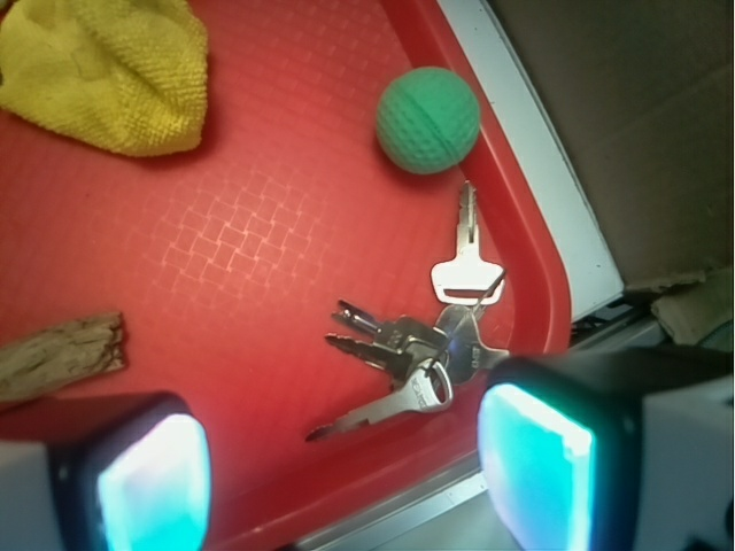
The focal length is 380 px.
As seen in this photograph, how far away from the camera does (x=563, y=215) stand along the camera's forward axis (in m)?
0.184

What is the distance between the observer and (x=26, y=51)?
0.134 m

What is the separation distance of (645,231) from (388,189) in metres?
0.121

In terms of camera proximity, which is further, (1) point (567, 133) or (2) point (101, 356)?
(1) point (567, 133)

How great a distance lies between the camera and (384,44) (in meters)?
0.177

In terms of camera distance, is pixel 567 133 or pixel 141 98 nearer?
pixel 141 98

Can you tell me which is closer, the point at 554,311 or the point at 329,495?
the point at 329,495

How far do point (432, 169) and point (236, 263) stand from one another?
0.088 m

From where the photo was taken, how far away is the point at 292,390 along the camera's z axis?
15.3 cm

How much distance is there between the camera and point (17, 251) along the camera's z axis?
0.142m

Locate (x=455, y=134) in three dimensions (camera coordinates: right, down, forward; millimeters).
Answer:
(39, -53, 137)

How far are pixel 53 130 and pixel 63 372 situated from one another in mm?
97

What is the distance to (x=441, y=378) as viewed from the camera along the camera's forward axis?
15.4 cm

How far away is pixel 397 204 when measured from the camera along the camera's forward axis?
169 millimetres

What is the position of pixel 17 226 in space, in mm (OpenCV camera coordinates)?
(-135, -22, 143)

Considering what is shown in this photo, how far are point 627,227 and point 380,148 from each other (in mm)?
124

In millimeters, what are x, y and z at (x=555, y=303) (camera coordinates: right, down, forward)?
(87, 10, 157)

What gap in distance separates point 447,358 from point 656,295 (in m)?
0.112

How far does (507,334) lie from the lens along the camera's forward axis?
16.9 cm

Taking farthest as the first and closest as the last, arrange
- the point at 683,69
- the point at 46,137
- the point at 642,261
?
the point at 642,261
the point at 46,137
the point at 683,69

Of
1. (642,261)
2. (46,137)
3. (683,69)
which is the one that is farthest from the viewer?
(642,261)

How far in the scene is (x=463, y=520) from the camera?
15.7 centimetres

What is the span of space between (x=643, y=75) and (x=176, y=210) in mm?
198
